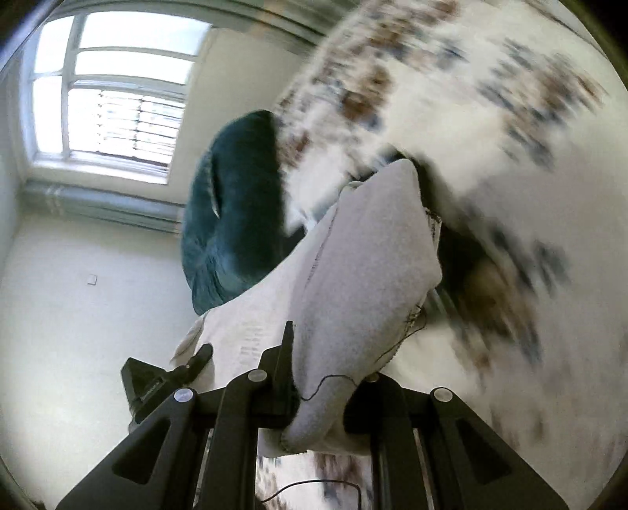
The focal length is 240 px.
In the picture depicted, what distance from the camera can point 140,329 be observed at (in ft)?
5.14

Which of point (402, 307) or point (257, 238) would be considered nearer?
point (402, 307)

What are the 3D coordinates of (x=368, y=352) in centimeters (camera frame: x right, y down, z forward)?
(1.7, 2.7, 7.1)

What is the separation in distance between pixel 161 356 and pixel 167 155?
5.302ft

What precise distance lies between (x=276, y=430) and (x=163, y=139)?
6.613 ft

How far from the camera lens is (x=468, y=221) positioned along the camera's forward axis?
20.4cm

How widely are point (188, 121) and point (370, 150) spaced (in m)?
1.34

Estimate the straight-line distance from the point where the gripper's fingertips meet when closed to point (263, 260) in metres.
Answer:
0.47

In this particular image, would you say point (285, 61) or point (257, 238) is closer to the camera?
point (257, 238)

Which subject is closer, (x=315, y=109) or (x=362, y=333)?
(x=362, y=333)

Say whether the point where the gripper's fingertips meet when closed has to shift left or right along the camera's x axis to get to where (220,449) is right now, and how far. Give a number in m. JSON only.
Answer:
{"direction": "left", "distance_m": 0.023}

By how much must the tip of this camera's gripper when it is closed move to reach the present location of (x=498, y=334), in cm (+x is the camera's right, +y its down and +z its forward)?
(16.5, 2.4, 3.4)

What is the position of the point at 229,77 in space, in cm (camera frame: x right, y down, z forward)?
(-42.6, -97.6, 91.3)

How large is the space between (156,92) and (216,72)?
1.599 ft

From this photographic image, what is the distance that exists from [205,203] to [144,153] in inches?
56.18

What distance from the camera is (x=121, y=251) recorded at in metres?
1.67

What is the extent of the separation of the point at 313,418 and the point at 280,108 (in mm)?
961

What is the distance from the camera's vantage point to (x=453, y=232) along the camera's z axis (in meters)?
0.22

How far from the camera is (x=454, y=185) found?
21.9 cm

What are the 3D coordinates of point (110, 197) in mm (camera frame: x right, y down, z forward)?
(-1653, -566, 1421)

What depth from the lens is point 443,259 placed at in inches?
8.90

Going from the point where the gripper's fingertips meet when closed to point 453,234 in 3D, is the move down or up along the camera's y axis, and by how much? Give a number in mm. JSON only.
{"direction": "up", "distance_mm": 70}

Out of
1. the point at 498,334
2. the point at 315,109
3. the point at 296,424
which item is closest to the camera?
the point at 296,424

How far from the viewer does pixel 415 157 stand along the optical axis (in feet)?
0.87

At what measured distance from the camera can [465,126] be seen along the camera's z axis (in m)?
0.20

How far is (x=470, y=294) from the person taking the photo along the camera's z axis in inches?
7.66

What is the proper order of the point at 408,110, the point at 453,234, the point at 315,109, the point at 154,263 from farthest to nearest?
the point at 154,263, the point at 315,109, the point at 408,110, the point at 453,234
